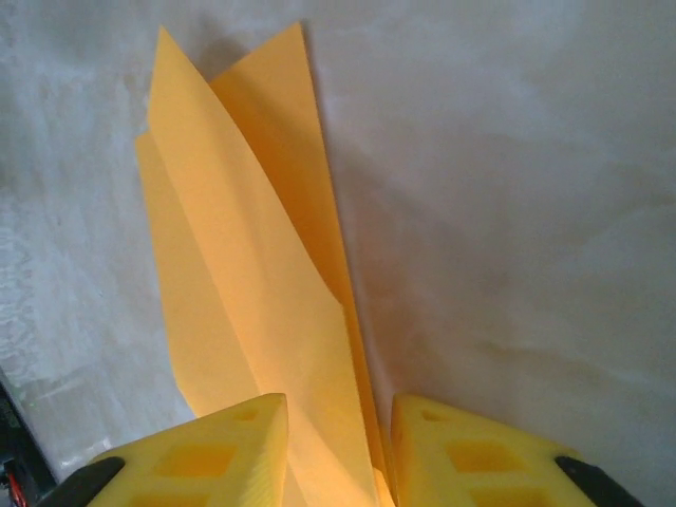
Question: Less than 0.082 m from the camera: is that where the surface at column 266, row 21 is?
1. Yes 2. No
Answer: 2

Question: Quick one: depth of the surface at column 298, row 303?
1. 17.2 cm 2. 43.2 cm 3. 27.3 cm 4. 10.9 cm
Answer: 4

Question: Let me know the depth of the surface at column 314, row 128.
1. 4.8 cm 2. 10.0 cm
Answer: 2

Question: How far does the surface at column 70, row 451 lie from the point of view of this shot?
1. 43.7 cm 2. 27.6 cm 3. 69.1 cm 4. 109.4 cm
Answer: 2

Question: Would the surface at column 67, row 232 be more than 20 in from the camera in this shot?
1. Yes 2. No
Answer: 2

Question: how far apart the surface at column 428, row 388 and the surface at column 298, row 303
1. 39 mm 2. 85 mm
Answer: 1

